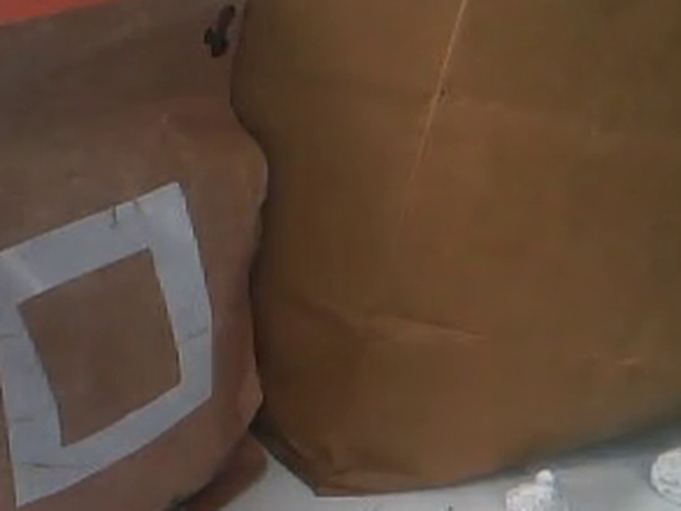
how far the spot at <61, 319> from the pouch at pixel <33, 282>
Report lengths in mm.
Answer: 12 millimetres
How big is the depth gap between the spot at <663, 458> and the spot at <447, 128>, in mm?
Answer: 74 millimetres
Does the camera see the spot at <675, 80> from a shorter distance than the pouch at pixel <33, 282>? Answer yes or no.
Answer: no
Depth to the spot at <266, 465>, please. Report lengths in mm.
Answer: 348 millimetres
What's the range from the camera to the spot at <61, 319>, in mm?
Answer: 252 millimetres
depth of the spot at <80, 245>
Report lengths in mm.
Answer: 256 millimetres
